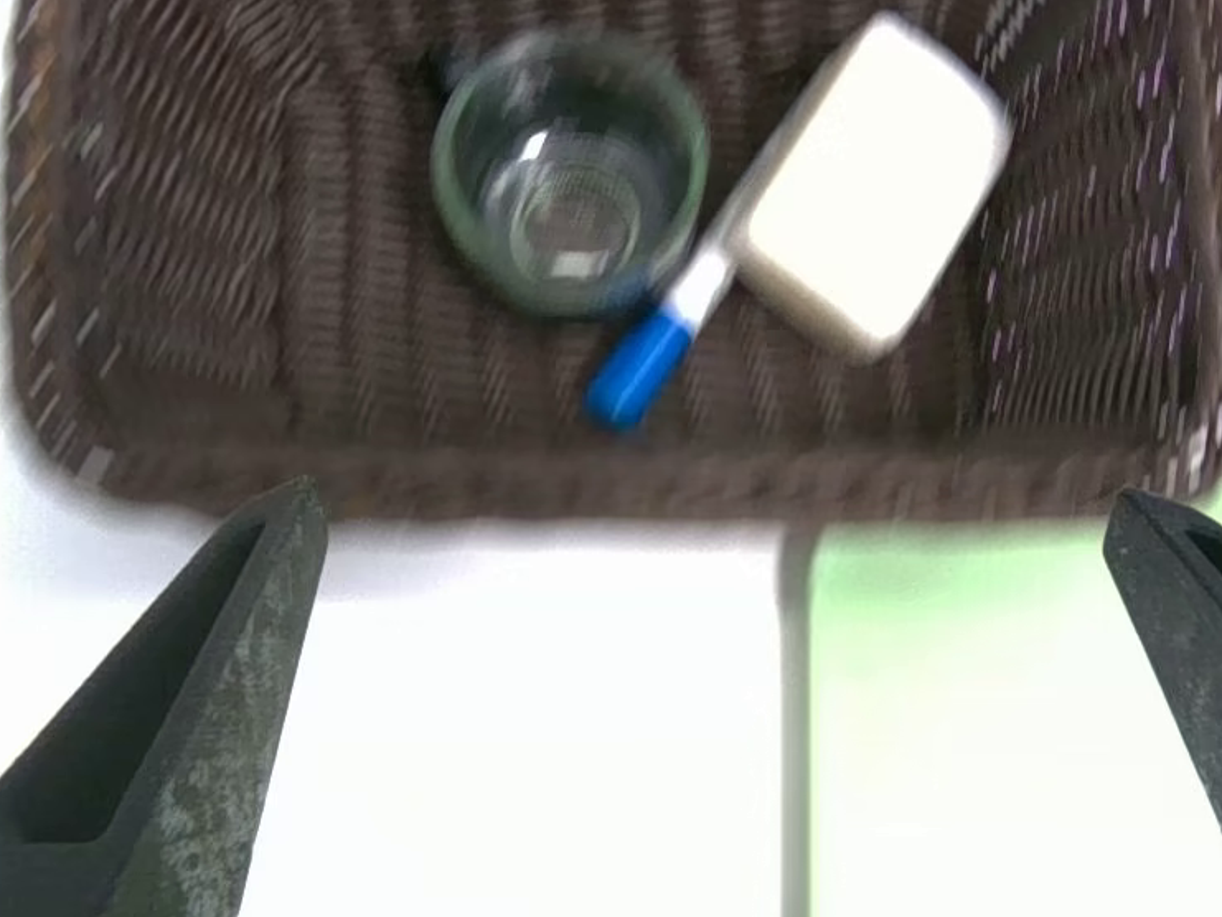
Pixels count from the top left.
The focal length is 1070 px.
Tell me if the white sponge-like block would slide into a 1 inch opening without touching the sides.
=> no
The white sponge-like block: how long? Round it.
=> I'd say 4 inches.
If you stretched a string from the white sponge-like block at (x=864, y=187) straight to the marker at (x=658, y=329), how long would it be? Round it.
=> ~3 inches
